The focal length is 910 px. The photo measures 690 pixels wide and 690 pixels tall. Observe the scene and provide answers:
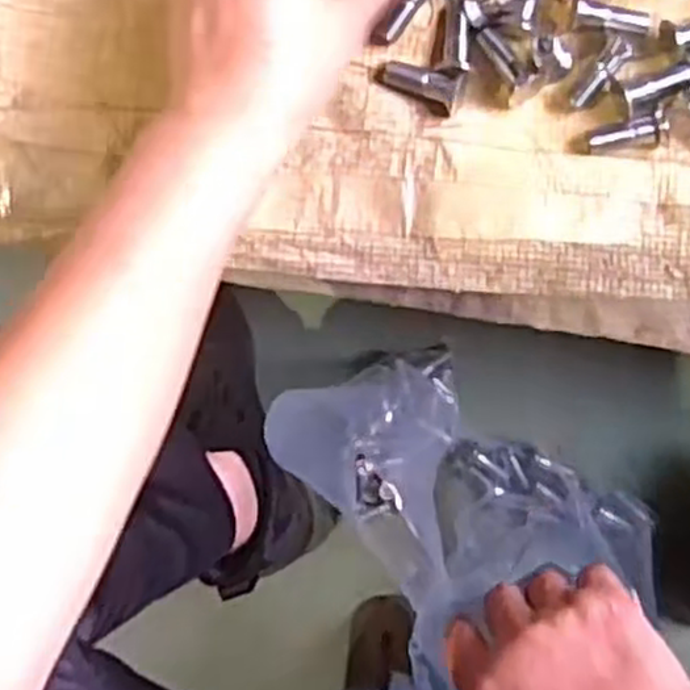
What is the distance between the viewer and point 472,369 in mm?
697

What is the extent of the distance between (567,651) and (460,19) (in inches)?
10.37

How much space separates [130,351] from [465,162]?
162 mm

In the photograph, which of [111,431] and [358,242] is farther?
[358,242]

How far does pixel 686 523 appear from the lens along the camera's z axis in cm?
68.5

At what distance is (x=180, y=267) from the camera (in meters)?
0.31

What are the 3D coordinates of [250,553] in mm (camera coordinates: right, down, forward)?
(-59, 136, 657)

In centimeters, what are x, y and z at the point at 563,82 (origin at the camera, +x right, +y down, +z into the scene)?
(9.7, -11.7, 38.2)

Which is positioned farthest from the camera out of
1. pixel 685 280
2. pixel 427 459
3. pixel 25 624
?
pixel 427 459

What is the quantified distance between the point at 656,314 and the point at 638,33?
0.13 m

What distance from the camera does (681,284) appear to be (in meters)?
0.37

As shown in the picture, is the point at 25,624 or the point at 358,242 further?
the point at 358,242

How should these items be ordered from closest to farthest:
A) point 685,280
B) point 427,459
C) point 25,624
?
point 25,624, point 685,280, point 427,459

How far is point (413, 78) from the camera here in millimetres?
380

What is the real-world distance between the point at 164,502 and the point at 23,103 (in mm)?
245

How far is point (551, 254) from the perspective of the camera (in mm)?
374

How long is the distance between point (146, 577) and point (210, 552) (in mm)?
87

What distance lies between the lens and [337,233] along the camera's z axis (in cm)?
39.1

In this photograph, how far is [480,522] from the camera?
0.67m

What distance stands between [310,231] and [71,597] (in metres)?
0.16

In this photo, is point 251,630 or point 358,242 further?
point 251,630

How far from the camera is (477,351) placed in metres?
0.69

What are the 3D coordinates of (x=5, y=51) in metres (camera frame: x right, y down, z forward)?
(-0.143, -0.127, 0.401)
